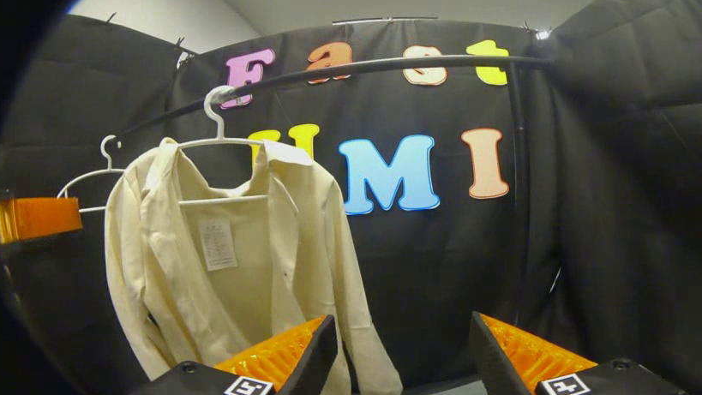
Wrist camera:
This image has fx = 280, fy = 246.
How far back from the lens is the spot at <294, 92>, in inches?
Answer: 40.6
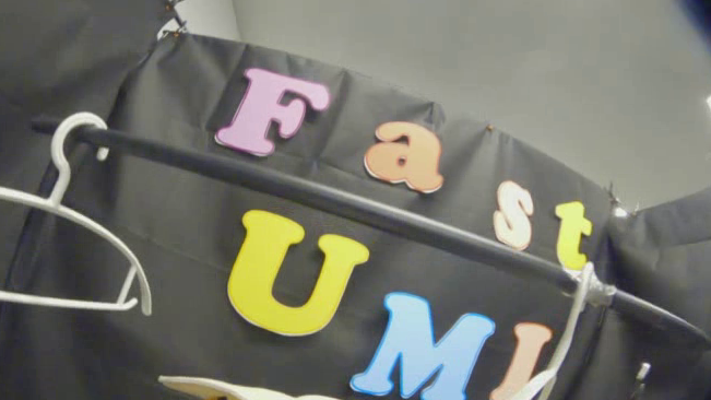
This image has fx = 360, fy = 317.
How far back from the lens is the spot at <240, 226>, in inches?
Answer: 34.6
